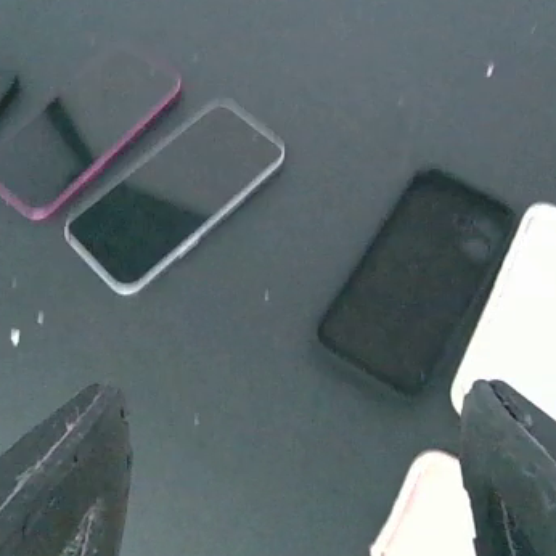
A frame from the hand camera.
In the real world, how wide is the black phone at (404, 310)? 77 mm
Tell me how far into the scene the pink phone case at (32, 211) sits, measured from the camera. 414 mm
